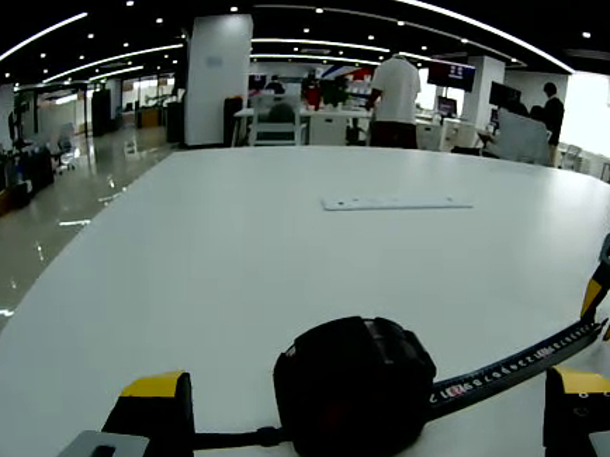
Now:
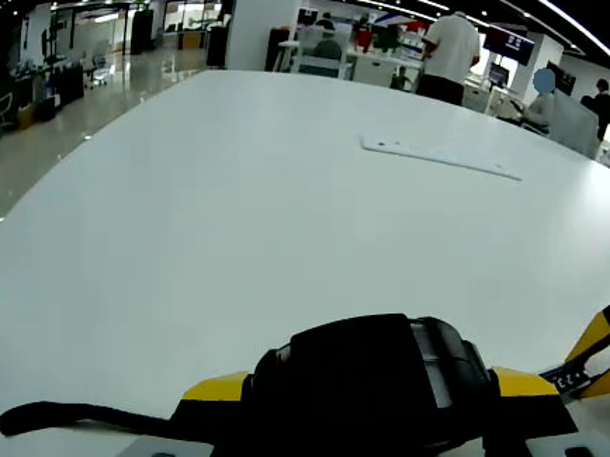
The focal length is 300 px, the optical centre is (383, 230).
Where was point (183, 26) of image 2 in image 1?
[140, 103]
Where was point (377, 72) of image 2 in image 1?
[331, 128]
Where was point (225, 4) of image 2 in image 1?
[178, 79]
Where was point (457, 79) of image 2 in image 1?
[408, 120]
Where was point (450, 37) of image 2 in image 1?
[395, 80]
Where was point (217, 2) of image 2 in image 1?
[169, 76]
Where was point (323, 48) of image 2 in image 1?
[277, 112]
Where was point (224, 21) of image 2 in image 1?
[178, 96]
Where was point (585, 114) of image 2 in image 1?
[533, 126]
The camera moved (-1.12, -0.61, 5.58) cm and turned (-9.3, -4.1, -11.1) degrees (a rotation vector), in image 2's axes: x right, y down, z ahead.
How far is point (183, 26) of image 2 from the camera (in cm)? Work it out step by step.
In image 1: (140, 103)
Lens distortion: too large to triangulate
Depth by eye ≈ 389.8 cm
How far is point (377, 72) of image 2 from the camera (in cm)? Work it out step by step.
In image 1: (331, 128)
Lens distortion: too large to triangulate
Depth by eye ≈ 307.2 cm
